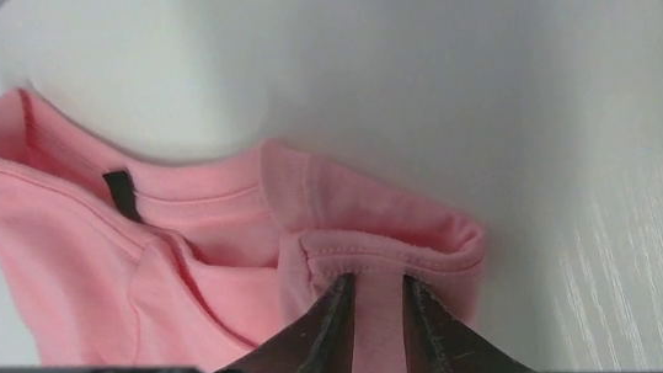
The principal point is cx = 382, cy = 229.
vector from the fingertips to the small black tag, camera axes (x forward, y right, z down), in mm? (50, -108, -34)
